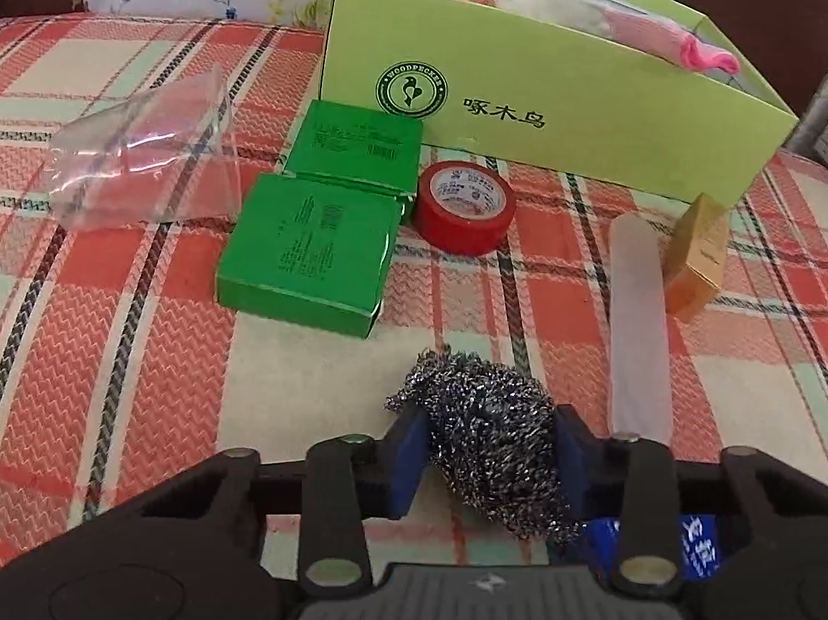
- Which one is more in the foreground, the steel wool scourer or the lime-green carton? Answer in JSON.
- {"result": "steel wool scourer"}
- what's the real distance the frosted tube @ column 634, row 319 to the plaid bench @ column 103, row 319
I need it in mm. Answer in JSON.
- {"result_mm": 224}
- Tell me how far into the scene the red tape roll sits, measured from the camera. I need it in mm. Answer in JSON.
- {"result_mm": 233}
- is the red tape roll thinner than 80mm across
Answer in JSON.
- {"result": true}
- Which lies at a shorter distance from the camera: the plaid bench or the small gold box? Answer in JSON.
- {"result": "plaid bench"}
